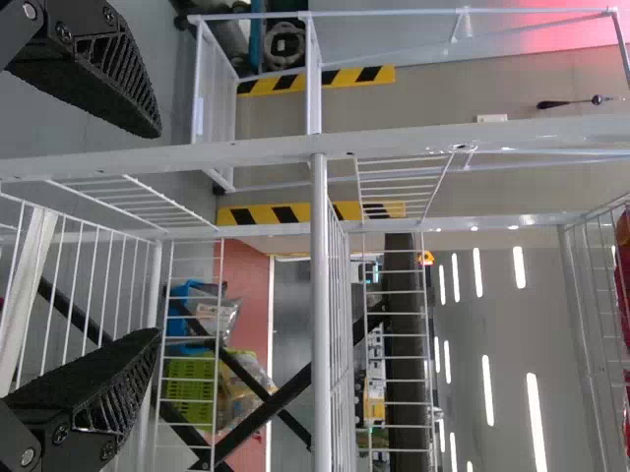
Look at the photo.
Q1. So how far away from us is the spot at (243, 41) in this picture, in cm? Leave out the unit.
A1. 188.9

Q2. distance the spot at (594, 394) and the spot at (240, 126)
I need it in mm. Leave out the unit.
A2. 1706

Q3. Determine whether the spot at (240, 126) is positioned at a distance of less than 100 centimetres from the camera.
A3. no

